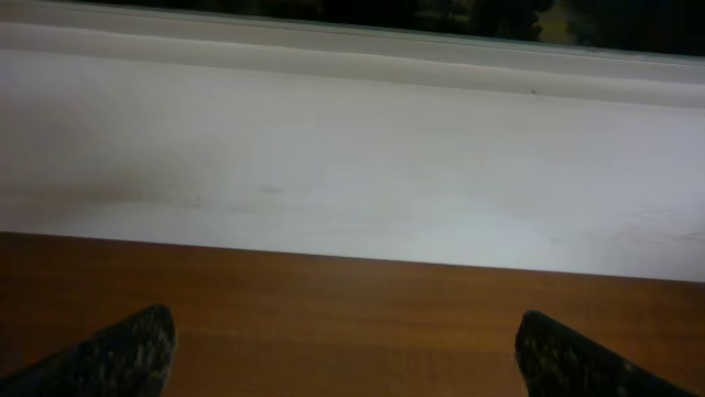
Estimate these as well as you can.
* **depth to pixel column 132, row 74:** 368 millimeters.
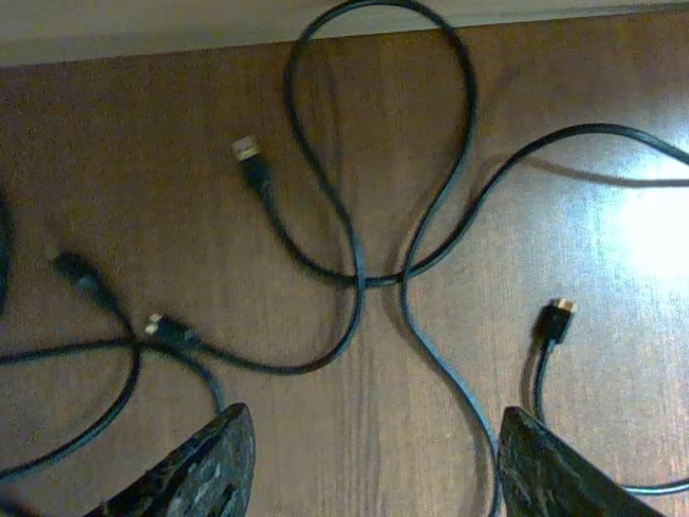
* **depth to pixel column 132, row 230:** 312 millimeters.
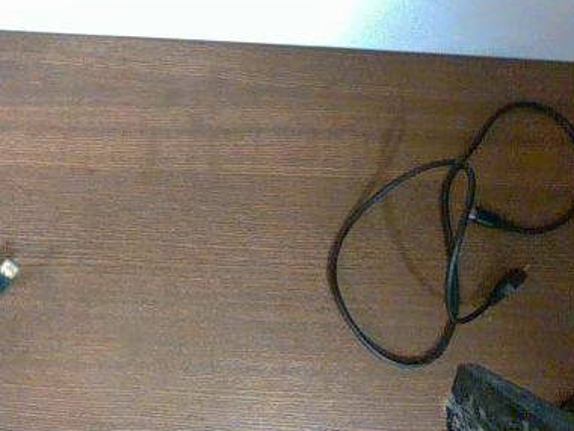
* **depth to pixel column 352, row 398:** 456 millimeters.
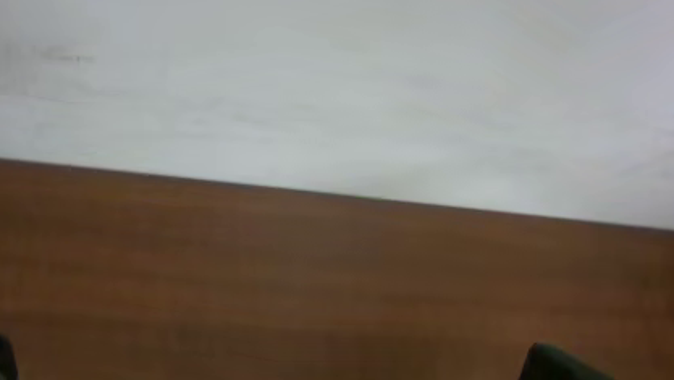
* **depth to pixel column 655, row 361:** 606 millimeters.
